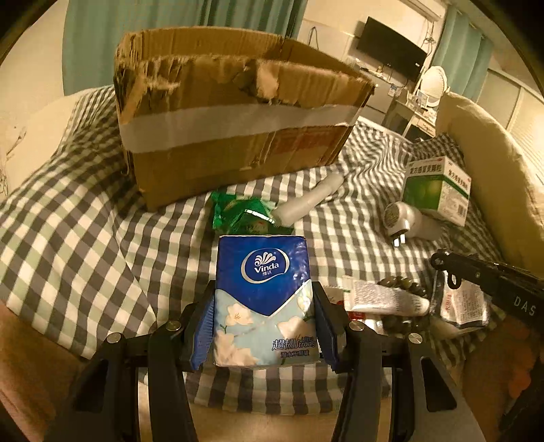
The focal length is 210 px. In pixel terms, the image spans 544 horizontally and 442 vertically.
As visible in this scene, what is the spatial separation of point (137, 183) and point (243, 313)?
0.128 meters

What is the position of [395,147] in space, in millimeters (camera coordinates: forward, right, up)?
(373, 295, 190)

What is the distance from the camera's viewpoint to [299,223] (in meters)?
0.209

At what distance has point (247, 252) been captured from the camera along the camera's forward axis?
0.367 ft

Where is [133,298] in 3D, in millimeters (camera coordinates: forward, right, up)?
(118, -89, -45)

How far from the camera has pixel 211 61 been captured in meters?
0.086

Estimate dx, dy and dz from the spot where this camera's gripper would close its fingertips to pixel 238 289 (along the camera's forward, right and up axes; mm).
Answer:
(-29, -12, 6)

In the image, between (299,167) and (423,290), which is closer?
(423,290)

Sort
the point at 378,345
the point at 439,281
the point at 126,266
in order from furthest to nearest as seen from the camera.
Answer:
the point at 439,281, the point at 126,266, the point at 378,345

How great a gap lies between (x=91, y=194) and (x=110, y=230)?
0.035 meters

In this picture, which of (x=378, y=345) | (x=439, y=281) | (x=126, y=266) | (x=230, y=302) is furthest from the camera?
(x=439, y=281)

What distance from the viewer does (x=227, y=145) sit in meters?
0.157

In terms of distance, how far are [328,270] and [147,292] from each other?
15.4cm

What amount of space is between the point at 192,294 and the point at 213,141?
11.6cm

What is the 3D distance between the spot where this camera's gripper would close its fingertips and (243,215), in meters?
0.058

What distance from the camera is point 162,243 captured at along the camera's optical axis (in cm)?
16.4

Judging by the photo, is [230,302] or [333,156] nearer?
[230,302]

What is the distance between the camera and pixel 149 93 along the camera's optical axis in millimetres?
82

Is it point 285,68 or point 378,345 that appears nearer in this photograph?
point 378,345

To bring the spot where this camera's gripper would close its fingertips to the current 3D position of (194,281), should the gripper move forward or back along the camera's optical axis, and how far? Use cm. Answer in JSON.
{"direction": "forward", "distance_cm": 2.2}

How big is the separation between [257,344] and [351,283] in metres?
0.101

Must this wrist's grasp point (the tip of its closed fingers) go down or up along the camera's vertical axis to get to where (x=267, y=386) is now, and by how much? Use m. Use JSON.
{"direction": "down", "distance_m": 0.071}

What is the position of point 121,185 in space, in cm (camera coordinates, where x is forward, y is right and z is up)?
(17.9, -14.8, 5.0)

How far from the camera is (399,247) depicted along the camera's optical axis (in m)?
0.221

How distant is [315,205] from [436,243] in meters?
0.206

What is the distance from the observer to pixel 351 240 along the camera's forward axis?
0.690ft

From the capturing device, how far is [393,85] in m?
1.208
